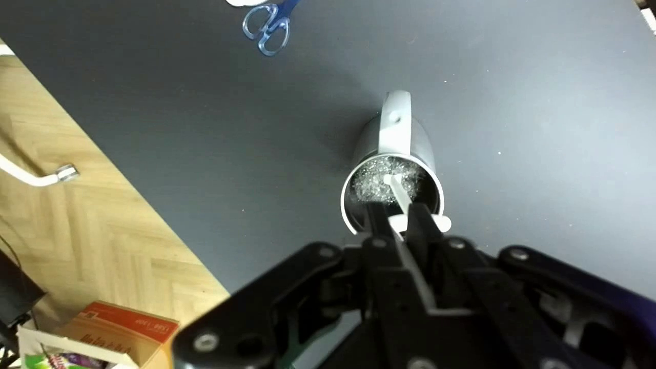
farther from viewpoint the spot at (81, 292) vs the spot at (423, 98):
The spot at (81, 292).
depth to the spot at (171, 86):
554 millimetres.
the spot at (76, 50) depth:
561 millimetres.
depth to the spot at (456, 124):
507 millimetres.
Euclidean the spot at (200, 70)–the spot at (456, 124):
367 millimetres.
